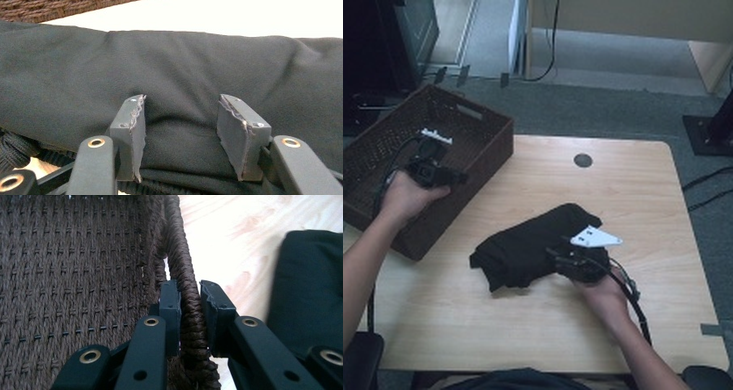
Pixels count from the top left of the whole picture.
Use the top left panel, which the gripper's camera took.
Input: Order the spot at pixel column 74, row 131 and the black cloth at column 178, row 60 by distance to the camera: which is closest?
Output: the spot at pixel column 74, row 131
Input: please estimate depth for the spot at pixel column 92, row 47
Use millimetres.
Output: 165 millimetres
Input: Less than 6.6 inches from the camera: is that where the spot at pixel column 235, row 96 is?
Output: yes
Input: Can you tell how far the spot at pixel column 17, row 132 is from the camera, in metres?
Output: 0.11 metres
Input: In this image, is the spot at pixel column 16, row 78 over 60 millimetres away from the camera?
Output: yes
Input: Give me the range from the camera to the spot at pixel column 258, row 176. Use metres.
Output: 0.07 metres
